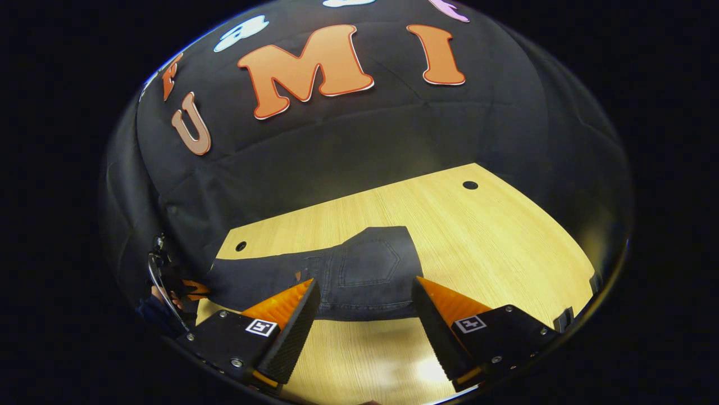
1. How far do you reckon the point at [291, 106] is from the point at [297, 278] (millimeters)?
around 532 mm
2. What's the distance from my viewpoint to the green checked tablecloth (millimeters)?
not found
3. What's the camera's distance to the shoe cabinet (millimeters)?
no shoe cabinet visible
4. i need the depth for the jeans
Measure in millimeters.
around 339 mm
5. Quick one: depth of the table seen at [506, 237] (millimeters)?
around 341 mm
